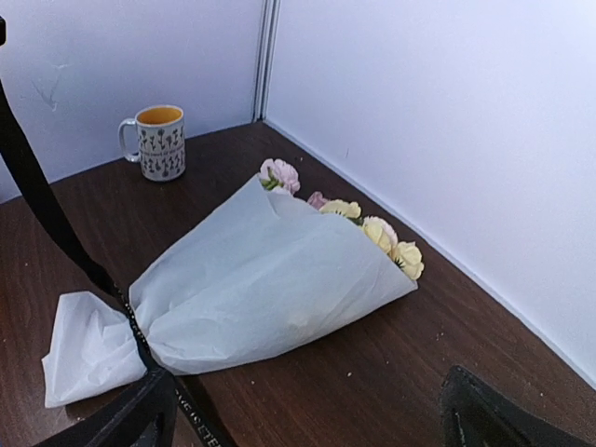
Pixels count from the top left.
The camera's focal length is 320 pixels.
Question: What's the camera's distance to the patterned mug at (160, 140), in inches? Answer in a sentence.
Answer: Along the camera's viewing axis, the patterned mug at (160, 140) is 18.9 in out.

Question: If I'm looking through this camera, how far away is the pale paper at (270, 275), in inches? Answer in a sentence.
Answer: Along the camera's viewing axis, the pale paper at (270, 275) is 11.2 in out.

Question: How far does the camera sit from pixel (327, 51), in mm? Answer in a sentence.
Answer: Looking through the camera, pixel (327, 51) is about 593 mm away.

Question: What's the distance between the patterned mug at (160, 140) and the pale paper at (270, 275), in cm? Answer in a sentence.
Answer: The straight-line distance between the patterned mug at (160, 140) and the pale paper at (270, 275) is 34.1 cm.

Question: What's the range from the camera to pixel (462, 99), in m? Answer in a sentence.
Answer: From the viewpoint of this photo, pixel (462, 99) is 0.431 m away.

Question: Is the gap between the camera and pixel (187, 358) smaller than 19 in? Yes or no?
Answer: Yes

